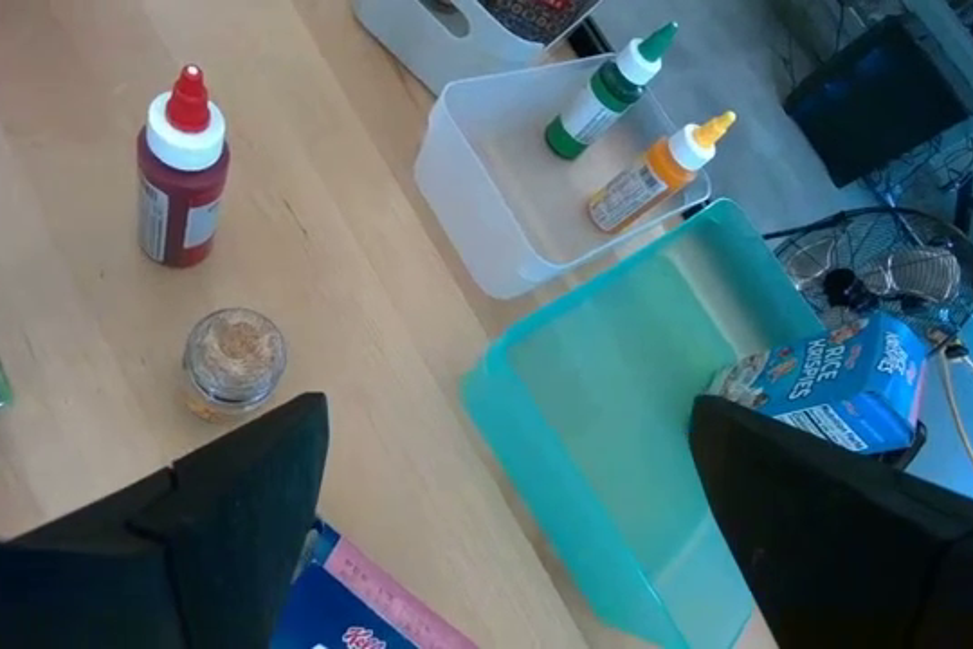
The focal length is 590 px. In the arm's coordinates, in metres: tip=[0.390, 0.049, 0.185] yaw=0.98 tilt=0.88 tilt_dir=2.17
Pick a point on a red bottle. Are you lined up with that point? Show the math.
Red bottle: pixel (181, 166)
Where the gripper would land if lowered vertically: (308, 523)
Offset right in the picture: about -0.079 m
Offset up in the picture: about 0.118 m
Picture right, in the arm's axes = (cos(yaw), sin(yaw)) = (cos(0.98), sin(0.98)) = (0.557, 0.830)
Picture up, in the arm's axes = (-sin(yaw), cos(yaw)) = (-0.830, 0.557)
Move = offset right * picture right + offset up * picture up = -0.079 * (0.557, 0.830) + 0.118 * (-0.830, 0.557) = (-0.142, 0.000) m
Goal = tip + move = (0.390, 0.049) + (-0.142, 0.000) = (0.248, 0.049) m
Distance to move = sqrt((-0.142)^2 + 0.000^2) = 0.142 m
Lined up (within 0.02 m)? 0.142 >= 0.02, so no
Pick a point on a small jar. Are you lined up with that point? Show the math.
Small jar: pixel (233, 361)
Where the gripper would land if lowered vertically: (308, 523)
Offset right in the picture: about -0.047 m
Offset up in the picture: about 0.053 m
Picture right, in the arm's axes = (cos(yaw), sin(yaw)) = (cos(0.98), sin(0.98)) = (0.557, 0.830)
Picture up, in the arm's axes = (-sin(yaw), cos(yaw)) = (-0.830, 0.557)
Move = offset right * picture right + offset up * picture up = -0.047 * (0.557, 0.830) + 0.053 * (-0.830, 0.557) = (-0.070, -0.009) m
Goal = tip + move = (0.390, 0.049) + (-0.070, -0.009) = (0.320, 0.040) m
Distance to move = sqrt((-0.070)^2 + (-0.009)^2) = 0.071 m
Lined up (within 0.02 m)? 0.071 >= 0.02, so no
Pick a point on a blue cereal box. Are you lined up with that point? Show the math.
Blue cereal box: pixel (382, 610)
Where the gripper would land if lowered vertically: (308, 523)
Offset right in the picture: about -0.001 m
Offset up in the picture: about -0.034 m
Picture right, in the arm's axes = (cos(yaw), sin(yaw)) = (cos(0.98), sin(0.98)) = (0.557, 0.830)
Picture up, in the arm's axes = (-sin(yaw), cos(yaw)) = (-0.830, 0.557)
Move = offset right * picture right + offset up * picture up = -0.001 * (0.557, 0.830) + (-0.034) * (-0.830, 0.557) = (0.028, -0.020) m
Goal = tip + move = (0.390, 0.049) + (0.028, -0.020) = (0.418, 0.029) m
Distance to move = sqrt(0.028^2 + (-0.020)^2) = 0.034 m
Lined up (within 0.02 m)? 0.034 >= 0.02, so no
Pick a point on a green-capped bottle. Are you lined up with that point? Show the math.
Green-capped bottle: pixel (608, 91)
Where the gripper would land if lowered vertically: (308, 523)
Offset right in the picture: about 0.159 m
Offset up in the picture: about 0.281 m
Picture right, in the arm's axes = (cos(yaw), sin(yaw)) = (cos(0.98), sin(0.98)) = (0.557, 0.830)
Picture up, in the arm's axes = (-sin(yaw), cos(yaw)) = (-0.830, 0.557)
Move = offset right * picture right + offset up * picture up = 0.159 * (0.557, 0.830) + 0.281 * (-0.830, 0.557) = (-0.145, 0.288) m
Goal = tip + move = (0.390, 0.049) + (-0.145, 0.288) = (0.245, 0.337) m
Distance to move = sqrt((-0.145)^2 + 0.288^2) = 0.322 m
Lined up (within 0.02 m)? 0.322 >= 0.02, so no
